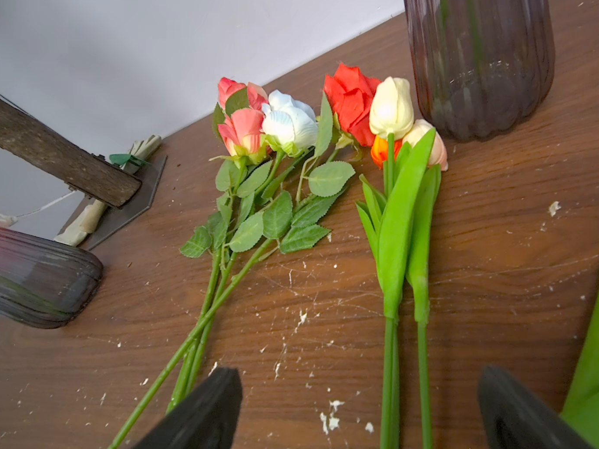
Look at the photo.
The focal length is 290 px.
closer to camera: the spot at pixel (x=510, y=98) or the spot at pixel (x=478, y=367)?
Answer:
The spot at pixel (x=478, y=367) is closer.
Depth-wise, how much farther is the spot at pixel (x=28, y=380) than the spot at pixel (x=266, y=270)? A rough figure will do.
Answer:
The spot at pixel (x=28, y=380) sits 158mm further back.
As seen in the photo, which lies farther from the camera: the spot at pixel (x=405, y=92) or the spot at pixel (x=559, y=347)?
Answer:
The more distant is the spot at pixel (x=405, y=92).
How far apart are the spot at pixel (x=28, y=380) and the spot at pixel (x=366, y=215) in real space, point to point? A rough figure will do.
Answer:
approx 500mm
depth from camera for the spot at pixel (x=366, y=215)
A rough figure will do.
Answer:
Depth: 236mm.
